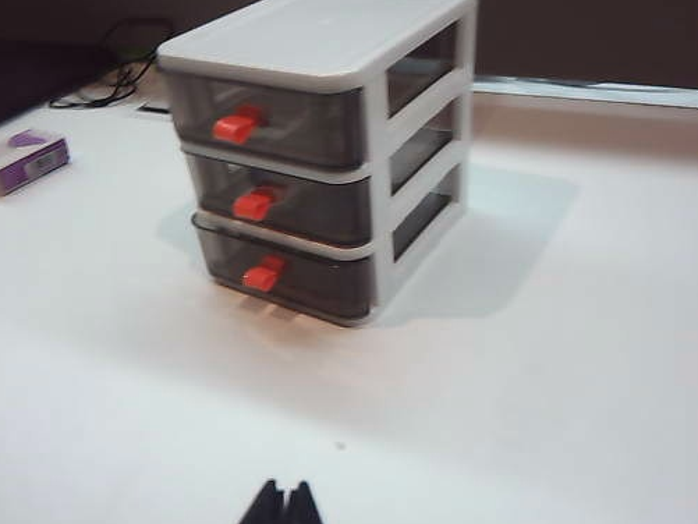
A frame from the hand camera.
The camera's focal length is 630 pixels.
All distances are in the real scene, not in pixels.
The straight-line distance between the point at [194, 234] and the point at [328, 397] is 0.205 meters.
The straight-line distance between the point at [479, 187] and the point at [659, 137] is 0.178 meters.
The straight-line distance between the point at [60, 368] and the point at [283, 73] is 0.223 meters.
